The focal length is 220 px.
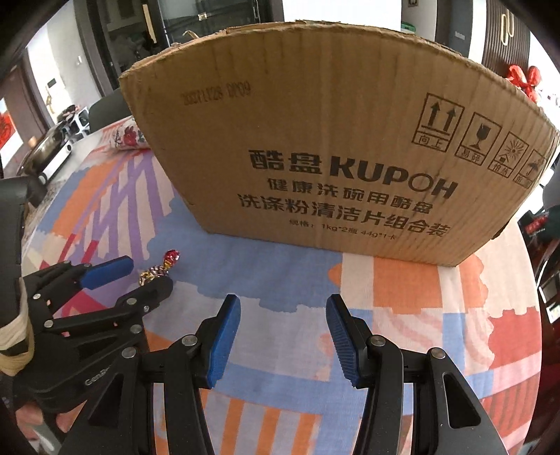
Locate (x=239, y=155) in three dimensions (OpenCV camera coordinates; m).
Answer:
(-0.021, -0.041, 0.097)

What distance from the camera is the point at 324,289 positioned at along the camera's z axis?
5.88 inches

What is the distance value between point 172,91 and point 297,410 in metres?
0.18

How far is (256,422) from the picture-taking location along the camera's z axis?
0.336 ft

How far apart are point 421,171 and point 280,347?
130mm

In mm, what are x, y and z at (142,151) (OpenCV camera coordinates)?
(-244, -155, 293)

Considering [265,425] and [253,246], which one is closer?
[265,425]

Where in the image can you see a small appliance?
(49,147)

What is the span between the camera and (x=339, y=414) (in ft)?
0.33

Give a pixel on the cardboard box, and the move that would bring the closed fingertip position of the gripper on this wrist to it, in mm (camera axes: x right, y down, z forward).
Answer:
(336, 147), offset (21, -75, -48)

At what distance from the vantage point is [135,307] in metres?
0.10

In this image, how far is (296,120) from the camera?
0.07 m

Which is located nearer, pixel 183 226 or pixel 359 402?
pixel 359 402

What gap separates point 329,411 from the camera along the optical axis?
4.07 inches

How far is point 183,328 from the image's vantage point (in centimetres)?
14.1

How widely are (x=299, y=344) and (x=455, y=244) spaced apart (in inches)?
5.01

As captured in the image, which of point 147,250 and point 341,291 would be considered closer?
point 341,291

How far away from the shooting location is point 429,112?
0.174 feet

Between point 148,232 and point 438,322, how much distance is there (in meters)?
0.28
